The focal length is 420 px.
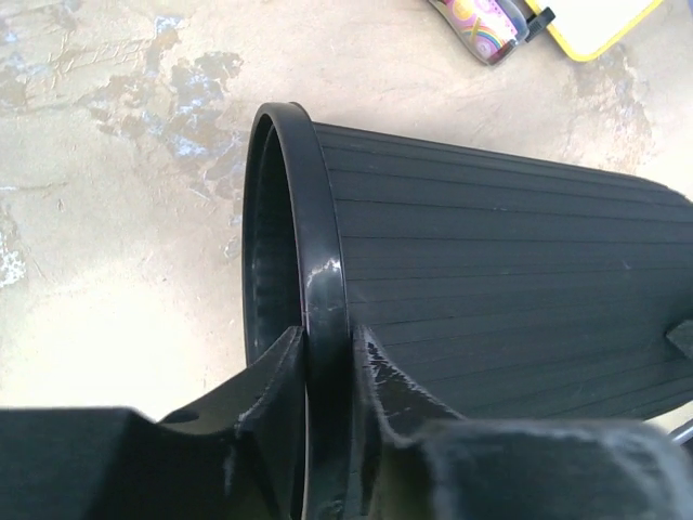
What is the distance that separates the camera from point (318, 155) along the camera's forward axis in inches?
5.61

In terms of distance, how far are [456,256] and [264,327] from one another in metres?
0.15

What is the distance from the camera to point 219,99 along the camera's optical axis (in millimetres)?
348

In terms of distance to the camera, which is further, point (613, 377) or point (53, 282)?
point (53, 282)

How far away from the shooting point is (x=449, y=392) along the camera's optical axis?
0.16 m

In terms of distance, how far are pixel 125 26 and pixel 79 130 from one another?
91 millimetres

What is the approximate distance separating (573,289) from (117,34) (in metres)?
0.37

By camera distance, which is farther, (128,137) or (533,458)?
(128,137)

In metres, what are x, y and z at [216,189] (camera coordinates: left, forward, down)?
(0.113, 0.348, -0.062)

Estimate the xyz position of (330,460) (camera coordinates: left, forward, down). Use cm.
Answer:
(0.6, 12.6, 5.9)

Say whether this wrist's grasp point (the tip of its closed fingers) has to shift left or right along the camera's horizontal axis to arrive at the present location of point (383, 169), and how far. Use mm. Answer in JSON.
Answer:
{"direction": "right", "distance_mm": 21}

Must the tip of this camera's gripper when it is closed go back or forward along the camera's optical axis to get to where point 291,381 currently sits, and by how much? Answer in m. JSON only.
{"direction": "back", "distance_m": 0.055}

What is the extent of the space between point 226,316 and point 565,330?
0.26 m

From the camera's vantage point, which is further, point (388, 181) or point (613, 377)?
point (613, 377)

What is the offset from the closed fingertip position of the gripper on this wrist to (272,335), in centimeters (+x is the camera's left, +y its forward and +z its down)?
(4.4, 12.6, 2.2)

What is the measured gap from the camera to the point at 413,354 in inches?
5.96

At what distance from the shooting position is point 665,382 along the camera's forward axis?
8.82 inches

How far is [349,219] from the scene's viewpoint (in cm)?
14.8

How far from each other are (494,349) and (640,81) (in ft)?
1.48

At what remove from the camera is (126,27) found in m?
0.33

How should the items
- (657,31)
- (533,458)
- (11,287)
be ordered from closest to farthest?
(533,458) < (11,287) < (657,31)

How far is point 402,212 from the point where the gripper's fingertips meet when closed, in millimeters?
52

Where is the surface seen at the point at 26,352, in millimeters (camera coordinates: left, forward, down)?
(247, 315, 67)

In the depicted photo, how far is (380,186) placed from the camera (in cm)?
15.9

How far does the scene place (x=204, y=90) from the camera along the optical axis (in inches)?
13.60

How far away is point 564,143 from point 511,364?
34.6cm

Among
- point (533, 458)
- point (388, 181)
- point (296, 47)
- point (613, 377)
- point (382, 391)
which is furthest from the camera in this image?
point (296, 47)
